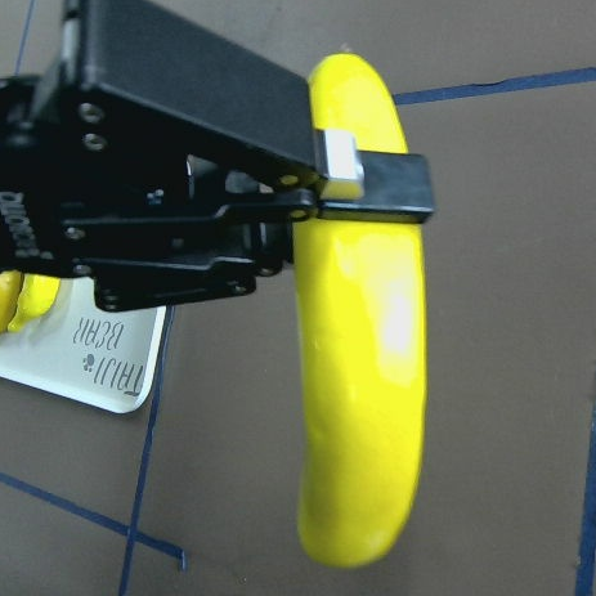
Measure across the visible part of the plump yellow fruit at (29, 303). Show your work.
Actual size ≈ 3.7 cm
Edges: (16, 299), (48, 309)
Size in pixels = √((48 − 16)² + (309 − 299)²) = 34 px
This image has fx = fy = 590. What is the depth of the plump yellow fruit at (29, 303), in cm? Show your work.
Distance = focal length × actual size / size in pixels = 590 × 3.7 / 34 = 64.2 cm
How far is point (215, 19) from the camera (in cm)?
62.0
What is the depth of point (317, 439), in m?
0.184
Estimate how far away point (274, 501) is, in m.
0.477
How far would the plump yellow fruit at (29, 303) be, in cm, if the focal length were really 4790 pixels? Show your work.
Distance = focal length × actual size / size in pixels = 4790 × 3.7 / 34 = 521.3 cm
